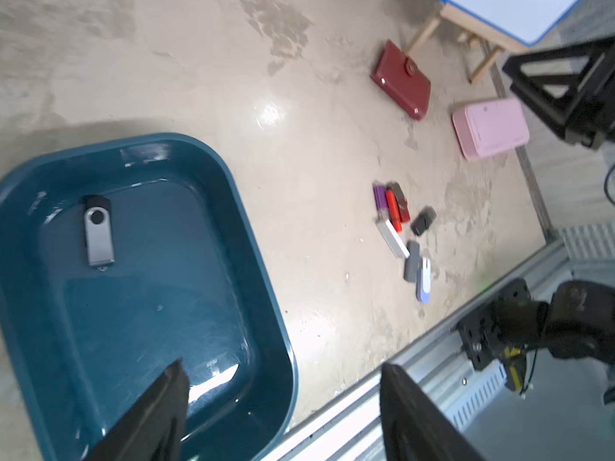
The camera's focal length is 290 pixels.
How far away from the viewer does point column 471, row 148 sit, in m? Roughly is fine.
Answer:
0.53 m.
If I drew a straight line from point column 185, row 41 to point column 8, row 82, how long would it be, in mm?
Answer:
160 mm.
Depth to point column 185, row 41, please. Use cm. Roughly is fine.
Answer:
30 cm.
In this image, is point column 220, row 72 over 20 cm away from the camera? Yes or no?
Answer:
Yes.
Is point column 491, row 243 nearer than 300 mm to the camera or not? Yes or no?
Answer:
No.
